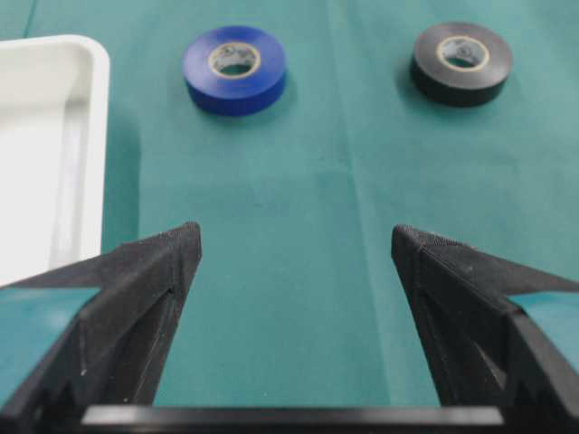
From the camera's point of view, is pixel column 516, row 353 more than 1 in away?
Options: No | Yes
Yes
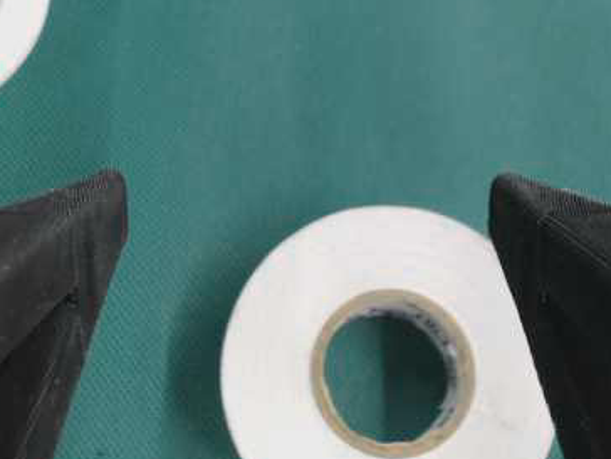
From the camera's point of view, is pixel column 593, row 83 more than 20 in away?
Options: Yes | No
No
